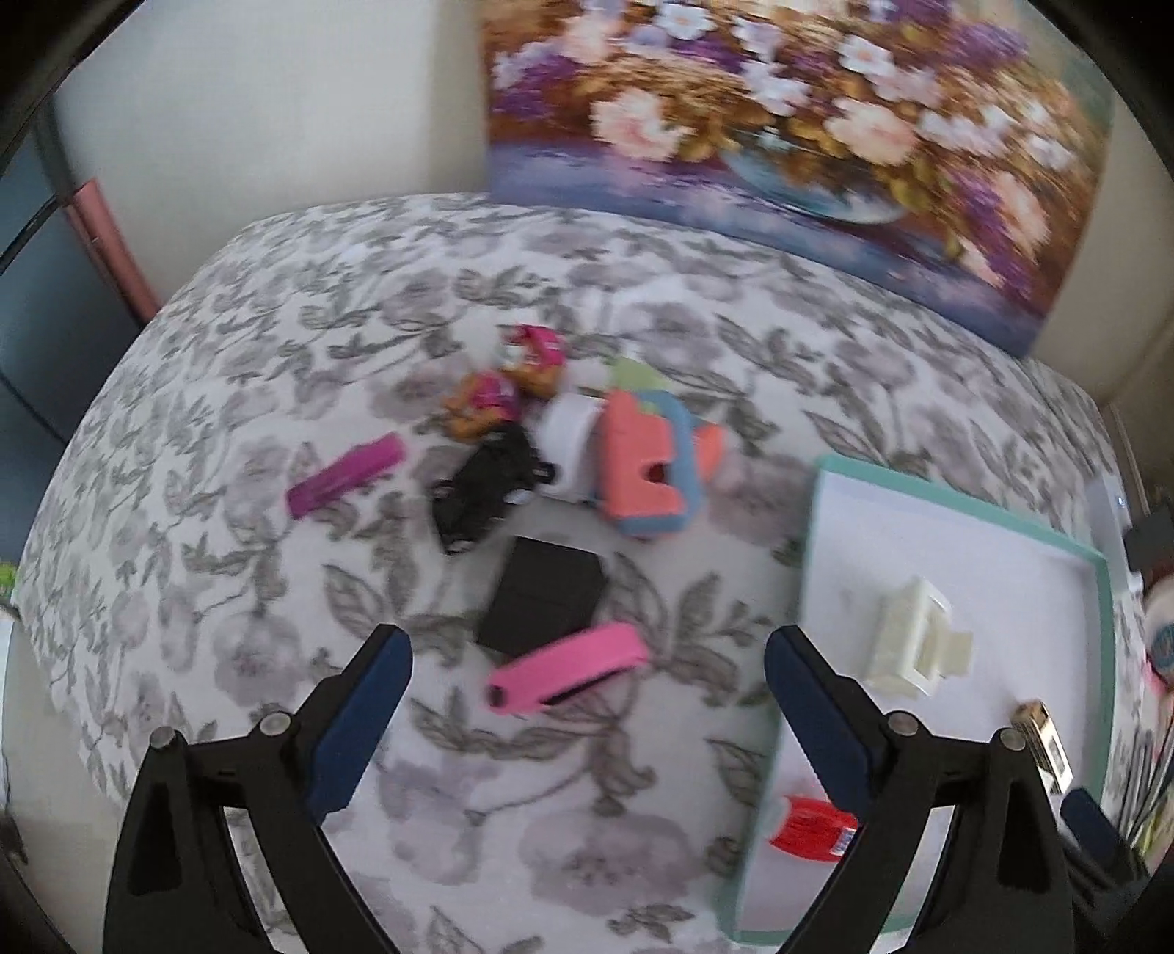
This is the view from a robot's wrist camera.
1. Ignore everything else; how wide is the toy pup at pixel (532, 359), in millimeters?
38mm
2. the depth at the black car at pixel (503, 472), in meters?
0.188m
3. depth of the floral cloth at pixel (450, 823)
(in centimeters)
15.9cm
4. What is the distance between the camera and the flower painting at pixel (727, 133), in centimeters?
27.0cm
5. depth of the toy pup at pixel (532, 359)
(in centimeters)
24.2cm
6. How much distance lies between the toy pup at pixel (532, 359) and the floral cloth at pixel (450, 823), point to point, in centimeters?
24.1cm
